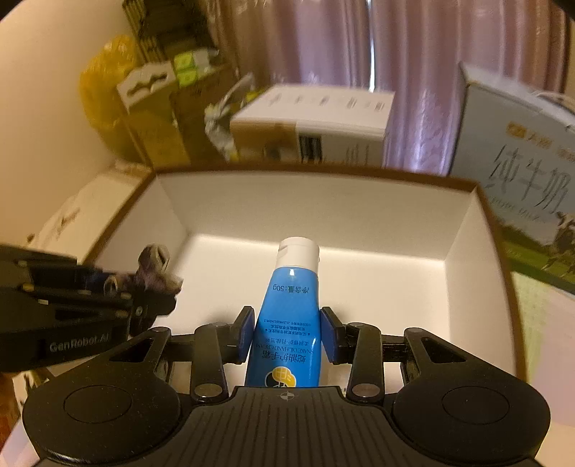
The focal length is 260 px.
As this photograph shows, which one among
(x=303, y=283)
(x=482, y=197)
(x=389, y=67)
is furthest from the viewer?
(x=389, y=67)

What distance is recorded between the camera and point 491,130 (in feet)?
0.540

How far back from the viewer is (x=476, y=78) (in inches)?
6.00

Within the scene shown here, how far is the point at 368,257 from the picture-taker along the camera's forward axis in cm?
29.7

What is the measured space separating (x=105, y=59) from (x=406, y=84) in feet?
4.588

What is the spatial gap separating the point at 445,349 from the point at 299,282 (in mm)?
83

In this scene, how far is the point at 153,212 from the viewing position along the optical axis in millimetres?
284

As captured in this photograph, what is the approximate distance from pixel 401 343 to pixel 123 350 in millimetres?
94

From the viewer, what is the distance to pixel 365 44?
0.868 metres

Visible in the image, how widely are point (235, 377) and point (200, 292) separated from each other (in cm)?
11.5

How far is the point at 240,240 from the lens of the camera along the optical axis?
337 mm

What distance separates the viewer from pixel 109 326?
0.100m

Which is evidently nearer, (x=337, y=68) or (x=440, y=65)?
(x=440, y=65)

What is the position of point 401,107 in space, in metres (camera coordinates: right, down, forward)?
(0.527, -0.648, 1.035)

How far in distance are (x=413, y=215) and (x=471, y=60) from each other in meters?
1.045

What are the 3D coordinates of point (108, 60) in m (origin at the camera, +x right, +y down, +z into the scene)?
(-0.835, -0.878, 0.810)

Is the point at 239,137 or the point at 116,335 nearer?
the point at 116,335

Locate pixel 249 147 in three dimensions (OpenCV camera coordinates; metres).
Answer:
(-0.046, -0.123, 0.307)

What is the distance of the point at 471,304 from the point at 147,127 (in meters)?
1.097

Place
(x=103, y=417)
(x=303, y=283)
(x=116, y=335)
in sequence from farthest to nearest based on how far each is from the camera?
(x=303, y=283), (x=116, y=335), (x=103, y=417)

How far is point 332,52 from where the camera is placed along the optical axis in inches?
39.79

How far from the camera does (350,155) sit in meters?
0.262

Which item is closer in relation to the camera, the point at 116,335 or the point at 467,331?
the point at 116,335
